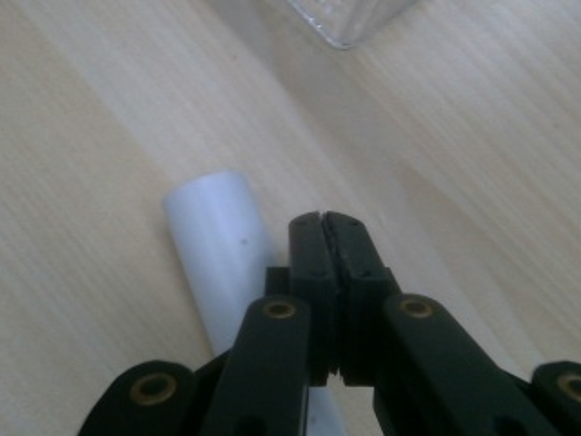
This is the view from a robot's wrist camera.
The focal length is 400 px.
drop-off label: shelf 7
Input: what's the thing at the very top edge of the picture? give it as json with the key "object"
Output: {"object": "clear plastic container"}
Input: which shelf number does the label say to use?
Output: the label says shelf 7.
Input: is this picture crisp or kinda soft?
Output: kinda soft and a bit grainy
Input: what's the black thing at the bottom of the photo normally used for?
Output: it's a gripper, used for grabbing and holding objects.
Input: The spot at 331,149 to the white tube near 220,246, how far?
Output: 5.3 cm
